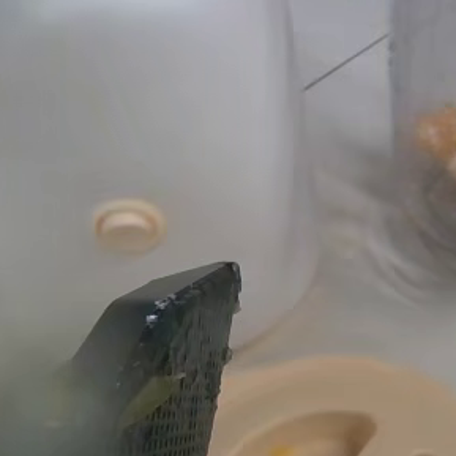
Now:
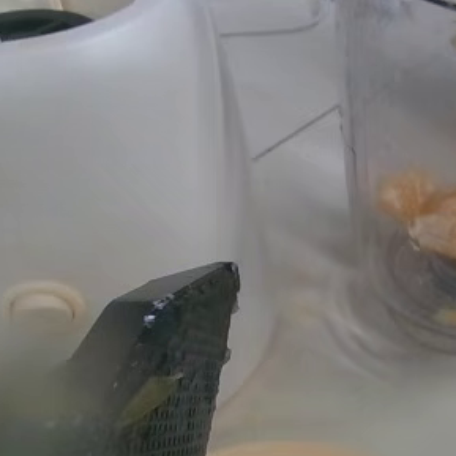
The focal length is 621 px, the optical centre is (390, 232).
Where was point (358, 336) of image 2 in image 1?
[398, 266]
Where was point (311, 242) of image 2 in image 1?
[348, 179]
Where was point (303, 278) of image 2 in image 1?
[342, 212]
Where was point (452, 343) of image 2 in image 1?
out of view
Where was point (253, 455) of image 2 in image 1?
[310, 367]
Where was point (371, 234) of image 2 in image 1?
[416, 166]
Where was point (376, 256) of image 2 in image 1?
[419, 187]
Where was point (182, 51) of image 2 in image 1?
out of view
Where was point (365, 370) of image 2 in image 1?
[405, 296]
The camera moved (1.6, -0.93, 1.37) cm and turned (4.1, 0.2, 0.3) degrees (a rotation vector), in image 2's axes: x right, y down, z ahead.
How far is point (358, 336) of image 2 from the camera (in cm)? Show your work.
Same point in image 1: (398, 266)
Lens distortion: small
Corrected for the turn = (398, 266) rotated by (-4.1, -0.2, -0.3) degrees = (396, 311)
Parallax in x = 396 − 358 = 38 px
Pixels from centre = 396 − 390 = 6 px
Depth = (focal length × move right − pixels from centre × move ahead) / parallax = (621 × 1.6 − 6 × 1.37) / 38 = (993.6 − 8.22) / 38 = 985.38 / 38 = 25.9 cm
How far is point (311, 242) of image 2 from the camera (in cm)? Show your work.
Same point in image 1: (348, 179)
Lens distortion: small
Corrected for the turn = (348, 179) rotated by (-4.1, -0.2, -0.3) degrees = (346, 224)
Parallax in x = 346 − 311 = 35 px
Pixels from centre = 346 − 390 = -44 px
Depth = (focal length × move right − pixels from centre × move ahead) / parallax = (621 × 1.6 − (-44) × 1.37) / 35 = (993.6 − (-60.28)) / 35 = 1053.88 / 35 = 30.1 cm
